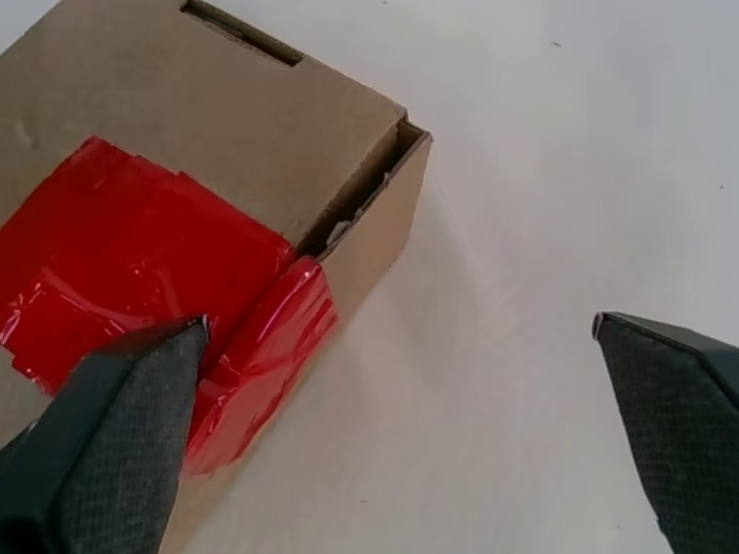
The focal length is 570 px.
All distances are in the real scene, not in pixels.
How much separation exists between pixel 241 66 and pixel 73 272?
0.062 m

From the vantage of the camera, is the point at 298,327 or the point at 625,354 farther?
the point at 298,327

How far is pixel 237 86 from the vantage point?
0.439ft

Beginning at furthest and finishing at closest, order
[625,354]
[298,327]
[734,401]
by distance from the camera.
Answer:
[298,327] > [625,354] > [734,401]

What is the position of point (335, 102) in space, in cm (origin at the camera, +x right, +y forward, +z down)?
(-0.8, 13.2, -4.1)

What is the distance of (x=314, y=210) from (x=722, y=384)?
0.082m

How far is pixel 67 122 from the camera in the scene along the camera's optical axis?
13.1 centimetres

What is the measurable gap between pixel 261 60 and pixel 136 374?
3.56 inches

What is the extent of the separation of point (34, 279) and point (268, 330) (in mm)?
48

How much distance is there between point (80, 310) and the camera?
0.109m

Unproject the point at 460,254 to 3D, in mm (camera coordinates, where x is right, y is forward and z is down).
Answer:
(28, 177, -7)

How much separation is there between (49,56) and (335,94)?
0.233 ft

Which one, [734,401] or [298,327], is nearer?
[734,401]

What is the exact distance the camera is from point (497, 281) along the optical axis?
0.565 feet

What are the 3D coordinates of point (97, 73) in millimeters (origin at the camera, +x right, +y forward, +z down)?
(-65, 136, -49)

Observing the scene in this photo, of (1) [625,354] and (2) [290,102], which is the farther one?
(2) [290,102]

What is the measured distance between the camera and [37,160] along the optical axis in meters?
0.128

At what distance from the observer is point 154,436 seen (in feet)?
0.254

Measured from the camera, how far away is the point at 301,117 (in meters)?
0.130

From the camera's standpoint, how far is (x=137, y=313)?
10.9 centimetres

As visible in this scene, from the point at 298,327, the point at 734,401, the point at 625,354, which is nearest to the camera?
the point at 734,401

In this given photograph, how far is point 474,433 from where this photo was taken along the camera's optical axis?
15.7cm

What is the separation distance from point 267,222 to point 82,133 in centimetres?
5.0
